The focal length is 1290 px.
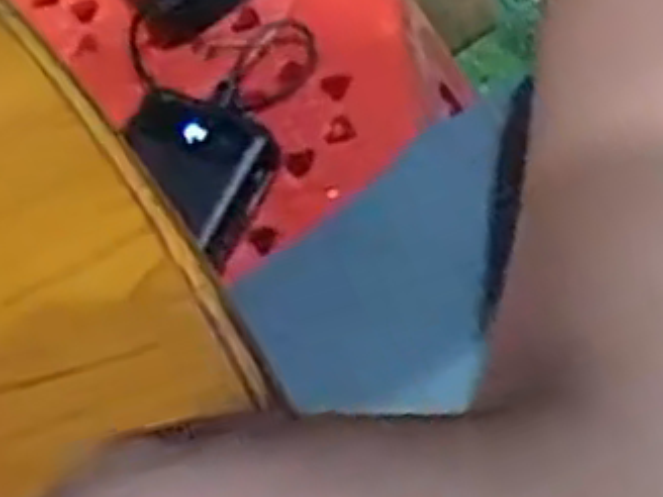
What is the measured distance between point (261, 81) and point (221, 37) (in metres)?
0.039

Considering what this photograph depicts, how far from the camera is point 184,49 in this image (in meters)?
0.683

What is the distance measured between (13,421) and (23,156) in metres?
0.069

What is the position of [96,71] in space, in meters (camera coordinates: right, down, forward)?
(-0.122, -0.093, 0.693)

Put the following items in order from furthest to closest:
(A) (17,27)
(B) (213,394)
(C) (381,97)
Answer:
(C) (381,97)
(A) (17,27)
(B) (213,394)

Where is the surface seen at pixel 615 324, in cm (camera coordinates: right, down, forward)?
(5.0, 1.4, 22.6)

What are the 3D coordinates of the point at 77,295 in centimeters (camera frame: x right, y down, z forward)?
(-6.0, 1.1, 32.1)

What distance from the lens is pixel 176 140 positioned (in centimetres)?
63.0

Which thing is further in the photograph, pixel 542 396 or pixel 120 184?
pixel 120 184

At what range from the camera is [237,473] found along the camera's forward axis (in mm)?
171

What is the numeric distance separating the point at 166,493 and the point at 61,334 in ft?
0.512

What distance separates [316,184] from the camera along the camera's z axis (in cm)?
63.9

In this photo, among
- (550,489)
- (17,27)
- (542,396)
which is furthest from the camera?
(17,27)

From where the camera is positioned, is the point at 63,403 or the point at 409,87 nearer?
the point at 63,403

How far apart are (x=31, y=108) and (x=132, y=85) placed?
14.16 inches

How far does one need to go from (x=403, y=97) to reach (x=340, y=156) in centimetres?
4.4

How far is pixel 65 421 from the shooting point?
31.0 cm

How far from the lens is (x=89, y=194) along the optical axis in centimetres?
33.0

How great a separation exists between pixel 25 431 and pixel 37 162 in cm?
6.9

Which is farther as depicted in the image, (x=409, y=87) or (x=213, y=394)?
(x=409, y=87)

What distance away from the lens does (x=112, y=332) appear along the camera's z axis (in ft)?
1.028

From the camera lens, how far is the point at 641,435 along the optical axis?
204 mm

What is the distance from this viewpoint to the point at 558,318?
232 millimetres
